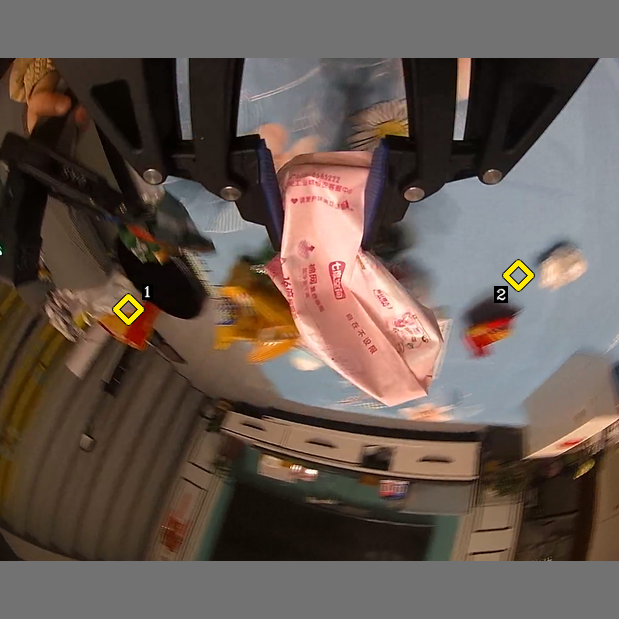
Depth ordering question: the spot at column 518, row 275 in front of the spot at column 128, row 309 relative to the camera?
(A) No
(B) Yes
B
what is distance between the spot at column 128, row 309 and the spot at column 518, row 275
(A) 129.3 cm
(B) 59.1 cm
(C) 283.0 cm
A
